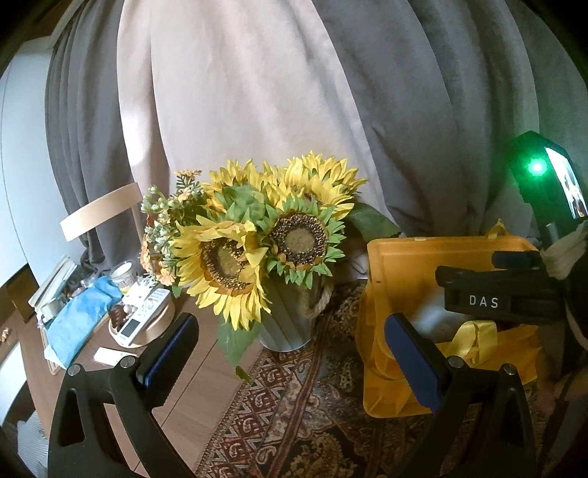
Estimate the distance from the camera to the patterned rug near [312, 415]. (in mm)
The distance between the lens and the patterned rug near [312, 415] is 225 millimetres.
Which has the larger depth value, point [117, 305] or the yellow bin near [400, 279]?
As for point [117, 305] and the yellow bin near [400, 279], the farther away is point [117, 305].
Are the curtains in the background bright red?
No, the curtains are in grey and pale beige tones.
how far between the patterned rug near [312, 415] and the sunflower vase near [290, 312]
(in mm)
The vector from the patterned rug near [312, 415] to the sunflower vase near [290, 312] has a length of 139 millimetres.
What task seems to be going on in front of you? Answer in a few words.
Handling a yellow bin
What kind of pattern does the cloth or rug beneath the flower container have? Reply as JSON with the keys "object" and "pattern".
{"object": "rug or cloth beneath the flower container", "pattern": "ornate, traditional woven-style design"}
